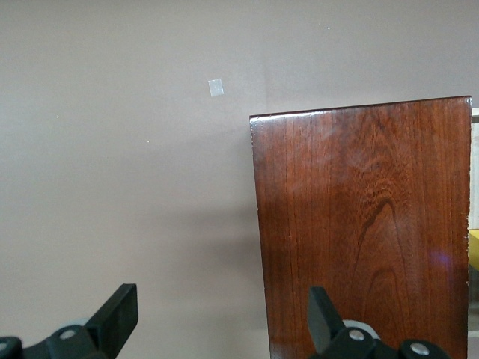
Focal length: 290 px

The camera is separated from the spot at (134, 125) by 556 mm.
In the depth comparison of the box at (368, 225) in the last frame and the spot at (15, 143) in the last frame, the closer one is the box at (368, 225) in the last frame.
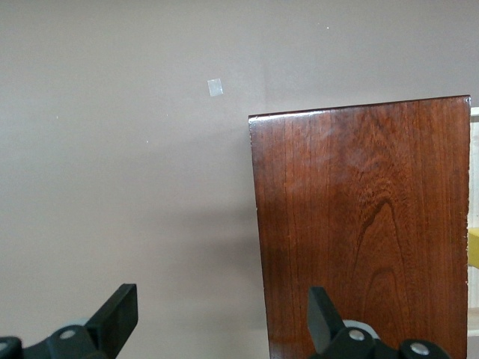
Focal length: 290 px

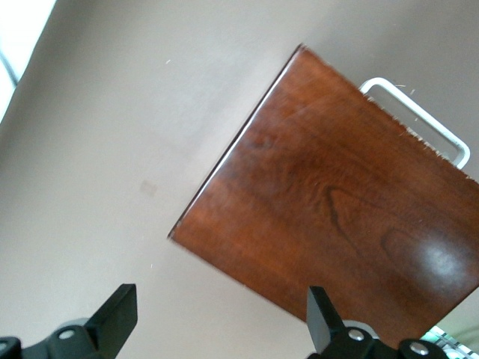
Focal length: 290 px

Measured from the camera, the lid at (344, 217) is 327 mm away.
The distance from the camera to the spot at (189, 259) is 588 mm.
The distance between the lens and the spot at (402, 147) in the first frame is 340 mm.
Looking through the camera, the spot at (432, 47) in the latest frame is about 466 mm away.
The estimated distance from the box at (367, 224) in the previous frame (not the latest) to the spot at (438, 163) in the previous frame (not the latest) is 110 mm.
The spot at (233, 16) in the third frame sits 464 mm from the camera.
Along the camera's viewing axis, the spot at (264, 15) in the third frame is 462 mm out.
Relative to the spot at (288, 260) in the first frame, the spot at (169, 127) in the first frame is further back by 190 mm.
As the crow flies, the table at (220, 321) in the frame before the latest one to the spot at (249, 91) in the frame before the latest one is 472 mm.
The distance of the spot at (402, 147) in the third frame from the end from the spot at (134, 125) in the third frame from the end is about 457 mm.
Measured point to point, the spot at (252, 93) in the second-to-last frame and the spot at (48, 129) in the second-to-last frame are 402 mm apart.
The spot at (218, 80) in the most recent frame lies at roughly 491 mm from the camera.
